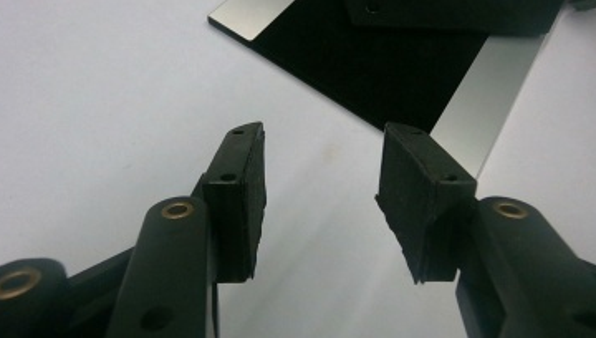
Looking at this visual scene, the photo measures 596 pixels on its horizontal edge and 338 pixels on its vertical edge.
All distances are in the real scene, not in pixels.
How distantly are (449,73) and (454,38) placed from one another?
0.03 metres

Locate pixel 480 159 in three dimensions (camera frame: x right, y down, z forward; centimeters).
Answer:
(9.1, -0.5, 17.7)

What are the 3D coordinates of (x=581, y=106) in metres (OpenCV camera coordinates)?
(0.163, -0.036, 0.202)

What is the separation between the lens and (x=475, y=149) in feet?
0.59

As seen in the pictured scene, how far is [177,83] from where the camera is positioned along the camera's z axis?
0.18m

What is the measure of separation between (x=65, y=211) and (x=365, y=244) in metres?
0.12

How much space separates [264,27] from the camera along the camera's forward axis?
0.19 m

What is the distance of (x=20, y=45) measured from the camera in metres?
0.18

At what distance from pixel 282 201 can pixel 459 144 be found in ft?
0.31

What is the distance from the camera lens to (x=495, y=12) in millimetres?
217

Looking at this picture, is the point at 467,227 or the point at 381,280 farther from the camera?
the point at 381,280

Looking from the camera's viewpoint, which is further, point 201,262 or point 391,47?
point 391,47

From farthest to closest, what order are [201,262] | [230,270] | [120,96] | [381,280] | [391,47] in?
[391,47]
[120,96]
[381,280]
[230,270]
[201,262]

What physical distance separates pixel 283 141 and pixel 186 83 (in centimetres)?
5.7

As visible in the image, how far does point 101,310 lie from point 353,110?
142mm

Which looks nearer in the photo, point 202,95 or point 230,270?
point 230,270

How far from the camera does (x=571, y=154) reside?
18.7 cm

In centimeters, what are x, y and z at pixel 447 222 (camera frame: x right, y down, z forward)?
(3.4, 1.2, 8.1)

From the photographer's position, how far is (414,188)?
0.09 metres

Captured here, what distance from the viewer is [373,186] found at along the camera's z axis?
0.17 meters

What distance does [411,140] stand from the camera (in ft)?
0.33

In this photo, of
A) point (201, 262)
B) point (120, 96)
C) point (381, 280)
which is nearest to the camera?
point (201, 262)

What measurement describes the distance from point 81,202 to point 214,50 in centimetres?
9.7
